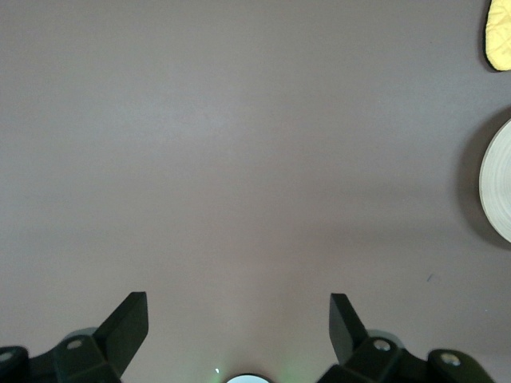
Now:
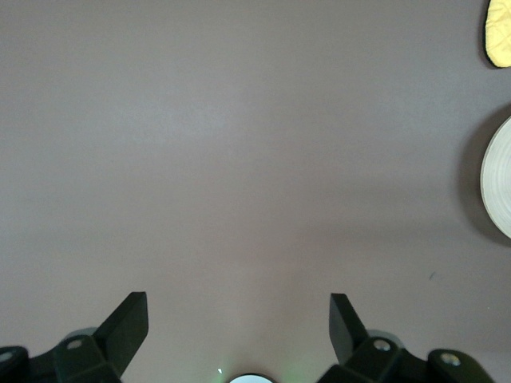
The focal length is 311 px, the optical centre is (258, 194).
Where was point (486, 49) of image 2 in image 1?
[486, 52]
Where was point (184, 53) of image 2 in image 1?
[185, 52]
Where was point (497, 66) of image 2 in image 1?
[496, 69]
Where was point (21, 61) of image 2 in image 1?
[21, 59]
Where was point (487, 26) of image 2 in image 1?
[487, 30]
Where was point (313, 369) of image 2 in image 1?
[310, 369]
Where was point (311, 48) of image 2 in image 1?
[312, 49]
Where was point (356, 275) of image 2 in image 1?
[354, 276]
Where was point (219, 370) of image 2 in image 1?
[217, 370]
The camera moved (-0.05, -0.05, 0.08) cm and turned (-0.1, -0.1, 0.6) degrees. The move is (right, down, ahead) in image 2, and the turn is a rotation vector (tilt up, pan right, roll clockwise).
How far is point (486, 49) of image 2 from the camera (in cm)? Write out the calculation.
Same point in image 1: (486, 52)
Lens distortion: small
Without the rotation = (486, 52) rotated by (0.1, 0.1, -0.6) degrees = (486, 49)
Disparity in x = 486 - 486 = 0 px, too small to triangulate
Depth by eye: about 56.2 cm
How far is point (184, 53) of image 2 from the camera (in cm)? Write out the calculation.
Same point in image 1: (185, 52)
Lens distortion: small
Without the rotation = (185, 52) rotated by (0.1, 0.1, -0.6) degrees = (184, 52)
Disparity in y = 52 - 53 = -1 px, too small to triangulate
Depth by eye: about 61.2 cm
